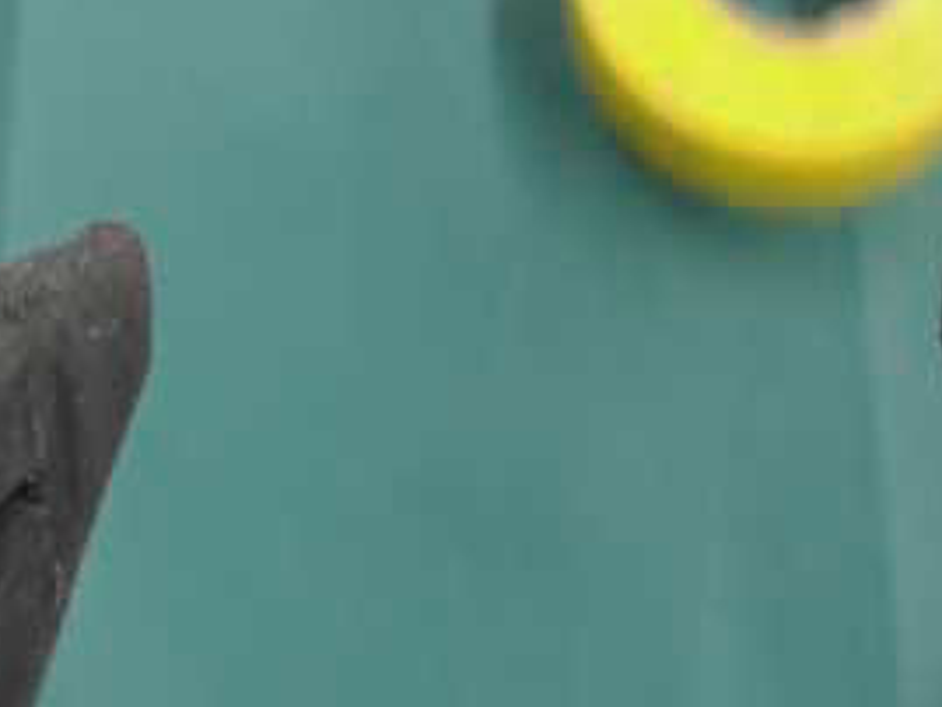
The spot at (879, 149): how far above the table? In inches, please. 0.6 inches.
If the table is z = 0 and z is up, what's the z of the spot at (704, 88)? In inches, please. 0.7 inches.
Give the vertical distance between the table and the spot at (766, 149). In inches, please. 0.7 inches.
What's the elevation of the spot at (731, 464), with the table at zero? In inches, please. 0.0 inches.
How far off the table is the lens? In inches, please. 12.9 inches.
